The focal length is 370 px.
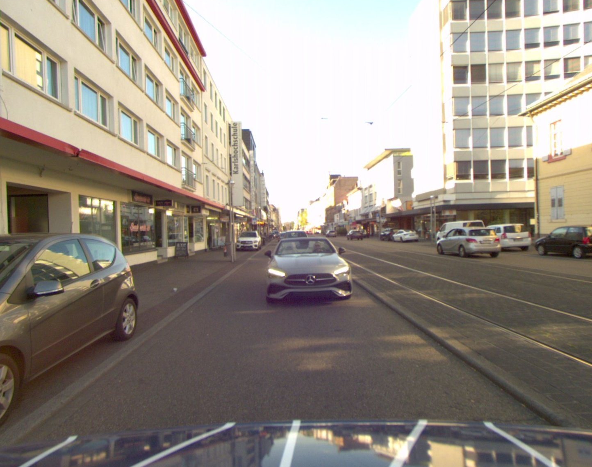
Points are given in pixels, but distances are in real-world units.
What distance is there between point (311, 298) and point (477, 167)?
35.8 metres

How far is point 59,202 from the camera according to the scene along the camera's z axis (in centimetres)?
1118

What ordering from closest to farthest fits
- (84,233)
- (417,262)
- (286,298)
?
(286,298) → (84,233) → (417,262)

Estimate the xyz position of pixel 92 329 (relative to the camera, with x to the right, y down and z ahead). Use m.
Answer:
(-2.41, 1.14, 4.43)

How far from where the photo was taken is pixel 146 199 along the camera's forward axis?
16.9 meters

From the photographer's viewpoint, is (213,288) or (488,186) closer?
(213,288)

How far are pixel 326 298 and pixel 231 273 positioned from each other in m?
8.31

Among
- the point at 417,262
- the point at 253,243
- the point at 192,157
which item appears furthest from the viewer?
the point at 253,243

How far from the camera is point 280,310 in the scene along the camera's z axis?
7.88 m

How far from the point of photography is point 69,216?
36.8 ft

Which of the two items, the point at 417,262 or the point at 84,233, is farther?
the point at 417,262

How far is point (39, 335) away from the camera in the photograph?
3.56m

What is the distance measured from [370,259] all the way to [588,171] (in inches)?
523

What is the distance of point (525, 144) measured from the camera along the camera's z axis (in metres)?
36.9

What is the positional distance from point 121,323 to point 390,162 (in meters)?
58.0

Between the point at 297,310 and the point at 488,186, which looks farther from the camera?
the point at 488,186

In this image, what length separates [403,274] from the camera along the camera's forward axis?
492 inches

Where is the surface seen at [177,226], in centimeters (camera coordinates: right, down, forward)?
(-695, -42, 2196)

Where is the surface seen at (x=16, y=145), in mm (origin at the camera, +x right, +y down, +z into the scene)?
(-5114, -1609, 6861)

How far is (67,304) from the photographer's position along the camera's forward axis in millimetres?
3950

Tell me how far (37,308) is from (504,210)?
4145 cm

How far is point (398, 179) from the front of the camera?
188ft

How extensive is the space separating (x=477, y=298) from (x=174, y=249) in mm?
17116
